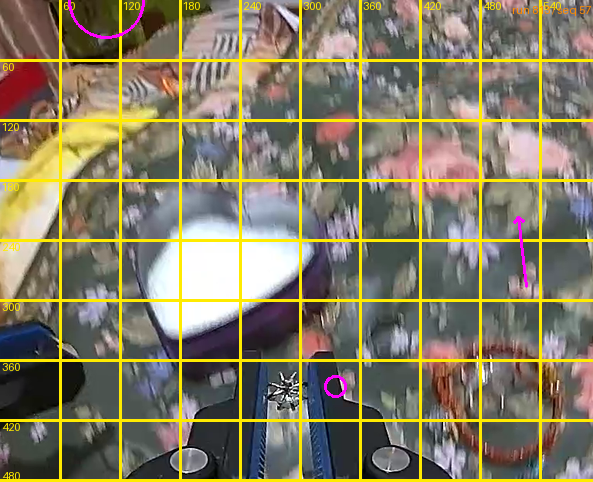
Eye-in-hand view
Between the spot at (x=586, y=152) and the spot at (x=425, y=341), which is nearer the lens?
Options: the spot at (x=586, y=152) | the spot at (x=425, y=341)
the spot at (x=425, y=341)

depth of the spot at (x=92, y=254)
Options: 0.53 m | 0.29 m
0.29 m

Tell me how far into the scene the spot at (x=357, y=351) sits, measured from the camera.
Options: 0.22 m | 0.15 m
0.22 m

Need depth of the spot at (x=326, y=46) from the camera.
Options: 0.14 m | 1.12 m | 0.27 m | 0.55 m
0.55 m

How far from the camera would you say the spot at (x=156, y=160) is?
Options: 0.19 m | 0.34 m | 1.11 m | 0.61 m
0.34 m

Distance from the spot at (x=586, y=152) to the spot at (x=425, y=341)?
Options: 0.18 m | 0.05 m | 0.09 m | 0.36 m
0.18 m

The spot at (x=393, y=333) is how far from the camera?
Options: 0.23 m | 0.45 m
0.23 m

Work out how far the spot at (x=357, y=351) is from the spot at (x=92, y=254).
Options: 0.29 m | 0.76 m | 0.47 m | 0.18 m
0.18 m

